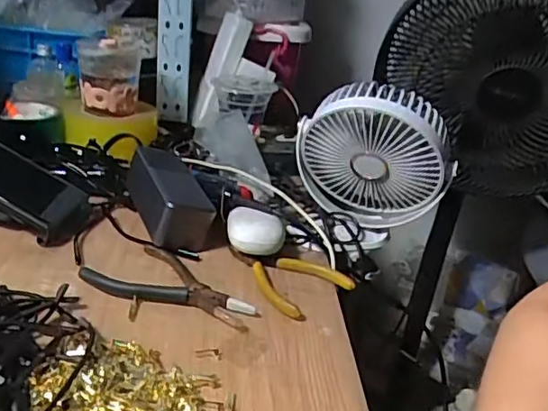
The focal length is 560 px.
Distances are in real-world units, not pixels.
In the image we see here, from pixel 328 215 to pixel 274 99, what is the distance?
0.25 m

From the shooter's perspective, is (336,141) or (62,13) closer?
(336,141)

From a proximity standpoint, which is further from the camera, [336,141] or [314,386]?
[336,141]

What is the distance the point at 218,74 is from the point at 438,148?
0.41 meters

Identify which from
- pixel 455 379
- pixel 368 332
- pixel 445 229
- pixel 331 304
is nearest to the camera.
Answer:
pixel 331 304

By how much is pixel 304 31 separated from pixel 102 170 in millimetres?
521

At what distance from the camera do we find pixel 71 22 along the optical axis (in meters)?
0.89

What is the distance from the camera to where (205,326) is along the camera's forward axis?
1.464ft

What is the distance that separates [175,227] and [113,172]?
17.1 centimetres

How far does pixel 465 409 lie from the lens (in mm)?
824

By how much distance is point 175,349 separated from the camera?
419 mm

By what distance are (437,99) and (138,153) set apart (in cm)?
66.9

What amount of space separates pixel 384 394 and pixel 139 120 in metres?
0.99

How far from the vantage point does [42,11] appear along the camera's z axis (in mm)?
882

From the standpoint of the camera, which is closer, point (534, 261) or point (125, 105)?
point (125, 105)

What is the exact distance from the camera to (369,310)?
5.048 feet

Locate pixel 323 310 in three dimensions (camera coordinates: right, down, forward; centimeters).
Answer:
(4.2, 9.1, 49.1)

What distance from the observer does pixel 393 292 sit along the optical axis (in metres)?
1.50

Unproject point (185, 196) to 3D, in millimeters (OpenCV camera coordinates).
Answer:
(-85, -8, 533)

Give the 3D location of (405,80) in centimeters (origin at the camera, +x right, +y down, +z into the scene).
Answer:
(25.2, -24.1, 109.8)

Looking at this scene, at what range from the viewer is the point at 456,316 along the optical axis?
1.38 meters

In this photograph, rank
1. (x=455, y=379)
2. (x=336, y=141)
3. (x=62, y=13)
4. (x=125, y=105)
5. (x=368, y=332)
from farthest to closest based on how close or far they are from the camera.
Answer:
1. (x=368, y=332)
2. (x=455, y=379)
3. (x=62, y=13)
4. (x=125, y=105)
5. (x=336, y=141)

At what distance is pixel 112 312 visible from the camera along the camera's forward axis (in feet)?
1.49
